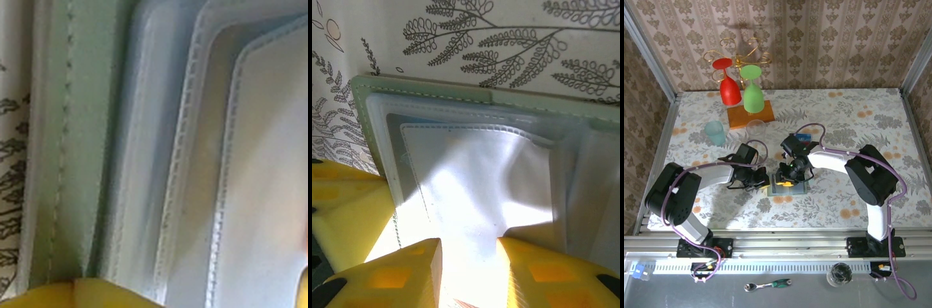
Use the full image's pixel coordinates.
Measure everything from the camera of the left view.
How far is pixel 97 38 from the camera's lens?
0.255ft

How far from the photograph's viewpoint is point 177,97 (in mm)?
90

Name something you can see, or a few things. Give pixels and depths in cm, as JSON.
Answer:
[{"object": "card holder", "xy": [62, 118], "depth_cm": 7.9}]

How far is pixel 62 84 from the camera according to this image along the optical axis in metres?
0.077

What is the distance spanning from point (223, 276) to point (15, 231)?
0.156 feet

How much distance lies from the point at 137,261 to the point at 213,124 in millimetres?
25

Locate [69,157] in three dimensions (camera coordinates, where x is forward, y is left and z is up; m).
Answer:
(0.083, 0.011, 0.000)

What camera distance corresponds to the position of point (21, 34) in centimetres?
7.3

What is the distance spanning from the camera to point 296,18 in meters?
0.102

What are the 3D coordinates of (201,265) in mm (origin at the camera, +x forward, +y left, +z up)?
(113, -8, -19)

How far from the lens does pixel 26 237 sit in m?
0.087

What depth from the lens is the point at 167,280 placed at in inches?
4.27

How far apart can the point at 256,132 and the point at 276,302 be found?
49mm

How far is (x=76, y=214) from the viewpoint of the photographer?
0.288ft

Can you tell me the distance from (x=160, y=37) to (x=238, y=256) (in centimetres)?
5.3
